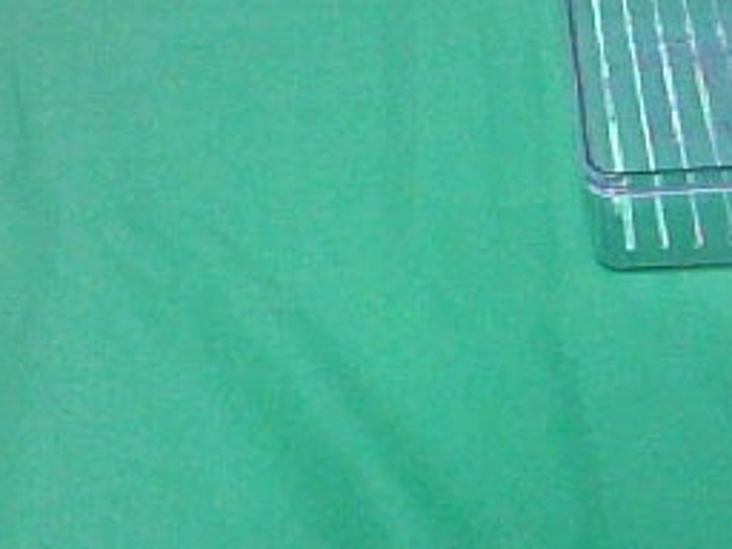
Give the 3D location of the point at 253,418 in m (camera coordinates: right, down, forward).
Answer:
(-0.034, 0.044, 0.431)

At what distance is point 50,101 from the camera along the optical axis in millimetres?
529

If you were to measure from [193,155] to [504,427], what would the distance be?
15.9 cm

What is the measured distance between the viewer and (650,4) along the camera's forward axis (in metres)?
0.534

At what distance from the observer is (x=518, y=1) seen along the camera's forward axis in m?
0.543

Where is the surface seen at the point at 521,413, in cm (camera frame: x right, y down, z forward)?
(4.7, 4.2, 42.4)

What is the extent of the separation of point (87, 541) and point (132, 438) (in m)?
0.035

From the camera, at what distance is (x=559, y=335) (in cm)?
44.0

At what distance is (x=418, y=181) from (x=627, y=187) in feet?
0.282

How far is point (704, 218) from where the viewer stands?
1.502 ft

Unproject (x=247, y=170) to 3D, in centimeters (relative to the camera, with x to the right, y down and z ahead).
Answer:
(-4.2, -3.7, 49.8)

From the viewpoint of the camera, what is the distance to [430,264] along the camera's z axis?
1.518 feet

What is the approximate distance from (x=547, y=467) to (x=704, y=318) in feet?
0.243

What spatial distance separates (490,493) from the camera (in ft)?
1.336

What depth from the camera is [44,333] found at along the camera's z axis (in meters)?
0.459

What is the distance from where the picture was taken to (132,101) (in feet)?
1.723

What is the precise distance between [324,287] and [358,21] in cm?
13.1
